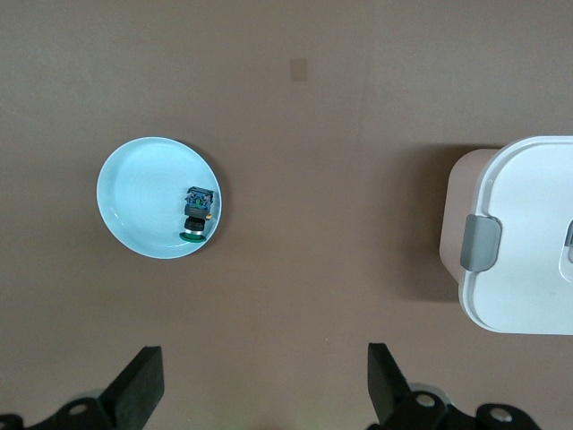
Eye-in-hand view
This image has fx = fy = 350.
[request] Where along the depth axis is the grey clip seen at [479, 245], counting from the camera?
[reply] 38.7cm
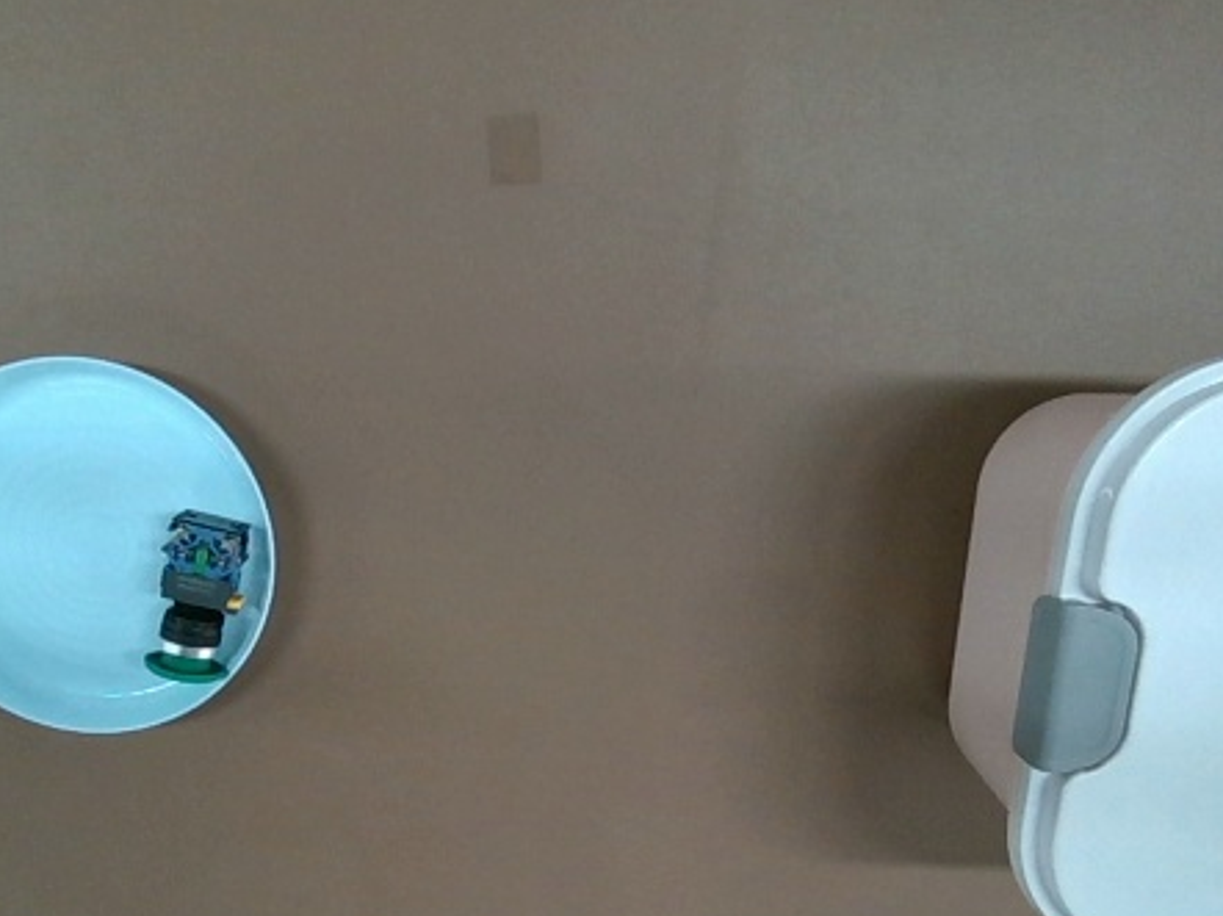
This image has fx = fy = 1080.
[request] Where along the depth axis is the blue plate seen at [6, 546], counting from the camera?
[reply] 53.0cm
